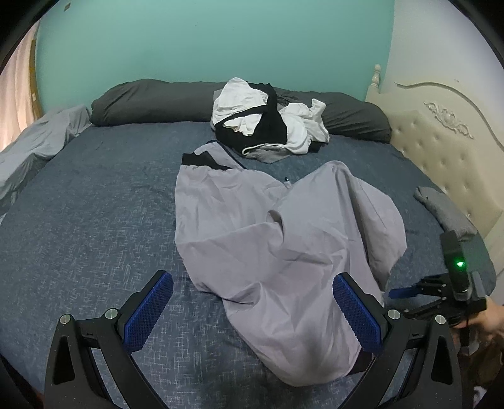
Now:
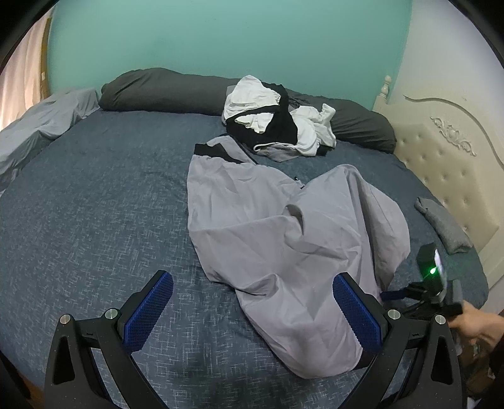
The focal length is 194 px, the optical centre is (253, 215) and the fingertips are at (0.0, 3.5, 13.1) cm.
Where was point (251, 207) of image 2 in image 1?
[237, 214]
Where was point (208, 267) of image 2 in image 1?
[195, 278]
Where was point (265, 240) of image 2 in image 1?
[248, 249]
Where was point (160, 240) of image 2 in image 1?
[150, 254]
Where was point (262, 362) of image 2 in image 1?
[251, 370]
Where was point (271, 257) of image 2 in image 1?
[254, 266]
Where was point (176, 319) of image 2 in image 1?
[168, 329]
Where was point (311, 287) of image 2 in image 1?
[295, 294]
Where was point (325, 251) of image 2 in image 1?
[307, 257]
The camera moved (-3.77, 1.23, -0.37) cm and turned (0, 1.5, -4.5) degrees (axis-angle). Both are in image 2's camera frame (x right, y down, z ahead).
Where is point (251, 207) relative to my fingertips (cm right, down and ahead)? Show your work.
Match in image 1: (237, 214)
Lens distortion: small
Without the rotation = (237, 214) rotated by (0, -1.5, 4.5) degrees = (232, 213)
Parallax in x = 232 − 251 = -19 px
Pixels from centre = 232 − 253 = -21 px
Depth = (focal length × move right − pixels from centre × move ahead) / parallax = (194 × (-3.77) − (-21) × (-0.37)) / (-19) = (-731.38 − 7.77) / (-19) = -739.15 / (-19) = 38.9 cm
Right of the camera = (x − centre x) × depth / focal length = (251 − 253) × 38.9 / 194 = -0.4 cm
Down from the camera = (y − centre y) × depth / focal length = (207 − 215) × 38.9 / 194 = -1.6 cm
From the fingertips = (right, down, depth) − fingertips = (-0.4, -1.6, 38.9) − (0.0, 3.5, 13.1) = (-0.4, -5.1, 25.8) cm
Between the fingers? no
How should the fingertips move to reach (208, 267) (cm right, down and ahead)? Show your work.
Match in image 1: (195, 278)
Lens distortion: too large to triangulate
Estimated depth ≈ 29.3 cm
Right of the camera ≈ -7.1 cm
Down from the camera ≈ 8.3 cm
From the fingertips = (right, down, depth) − fingertips = (-7.1, 8.3, 29.3) − (0.0, 3.5, 13.1) = (-7.1, 4.8, 16.2) cm
Between the fingers? no
